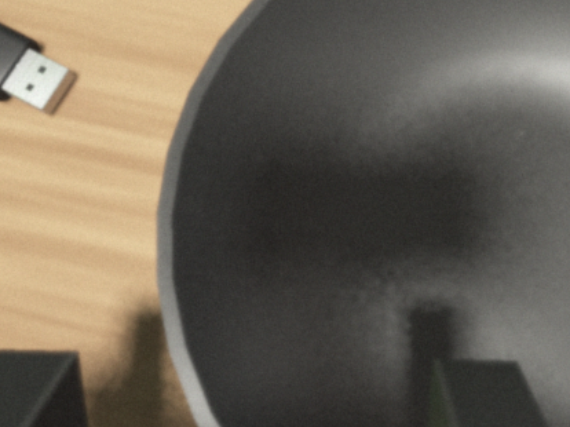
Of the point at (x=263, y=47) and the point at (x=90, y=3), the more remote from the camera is the point at (x=90, y=3).
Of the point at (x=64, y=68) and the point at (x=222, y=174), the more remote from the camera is the point at (x=64, y=68).
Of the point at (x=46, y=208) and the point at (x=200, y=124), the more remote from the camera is the point at (x=46, y=208).
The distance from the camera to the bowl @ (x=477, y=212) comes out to 151 millimetres.
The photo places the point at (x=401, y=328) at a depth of 145 millimetres.
